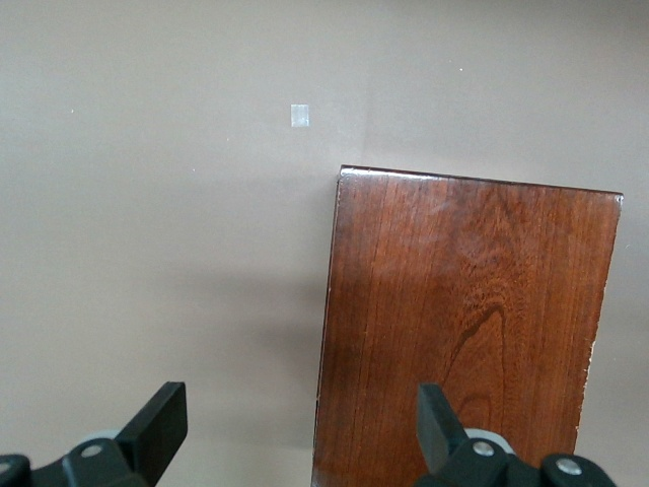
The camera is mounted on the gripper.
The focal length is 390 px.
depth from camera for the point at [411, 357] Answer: 37.1 cm
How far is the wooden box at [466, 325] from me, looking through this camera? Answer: 36.7 cm
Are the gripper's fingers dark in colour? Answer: Yes, they are black.
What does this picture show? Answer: A reddish-brown wooden object with a visible grain and worn edges sits on a plain greyish surface bearing a small pale square, with two black gripper fingers at the bottom of the view.
